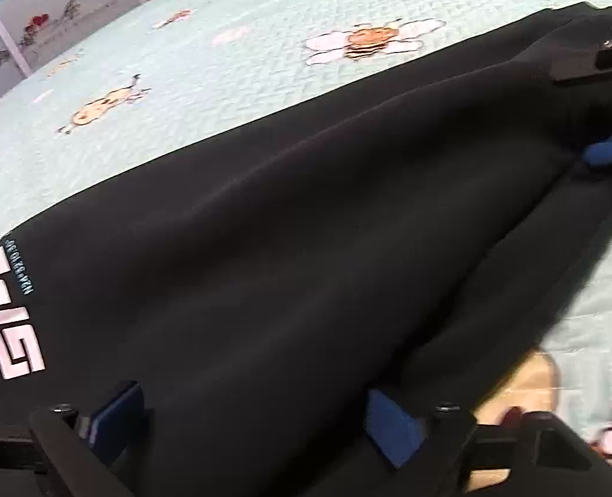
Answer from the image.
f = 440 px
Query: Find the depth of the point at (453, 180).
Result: approximately 19.1cm
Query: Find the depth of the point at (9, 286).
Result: approximately 18.9cm
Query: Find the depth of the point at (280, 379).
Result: approximately 13.9cm
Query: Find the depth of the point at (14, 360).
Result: approximately 17.5cm
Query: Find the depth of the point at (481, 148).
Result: approximately 19.6cm
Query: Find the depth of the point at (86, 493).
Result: approximately 5.9cm
